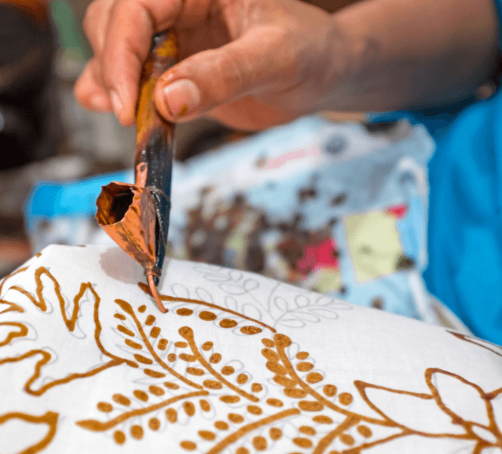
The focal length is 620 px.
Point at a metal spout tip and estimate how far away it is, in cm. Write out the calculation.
Position in the image: (155, 293)
Edges: (147, 273), (163, 313)
Apparent span = √((163 − 147)² + (313 − 273)²) = 43 px
True span ≈ 1.6 cm
Distance from the camera = focal length × true span ÷ apparent span = 620 × 1.6 ÷ 43 = 23.1 cm
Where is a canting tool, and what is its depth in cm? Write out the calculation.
Position in the image: (153, 177)
Edges: (159, 34), (159, 309)
Apparent span = 309 − 34 = 275 px
True span ≈ 10.8 cm
Distance from the camera = focal length × true span ÷ apparent span = 620 × 10.8 ÷ 275 = 24.3 cm
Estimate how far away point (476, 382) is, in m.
0.22
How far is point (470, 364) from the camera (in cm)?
22.5
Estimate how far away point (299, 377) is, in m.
0.22
